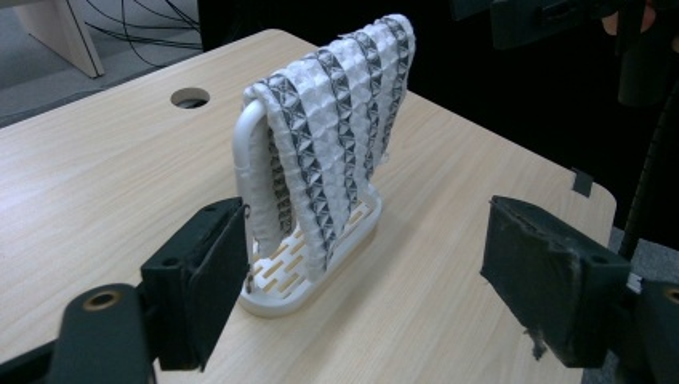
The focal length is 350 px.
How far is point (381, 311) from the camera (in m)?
0.30
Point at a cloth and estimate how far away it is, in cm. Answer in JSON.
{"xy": [330, 98], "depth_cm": 17.2}
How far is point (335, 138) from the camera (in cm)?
18.4
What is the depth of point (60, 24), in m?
1.40
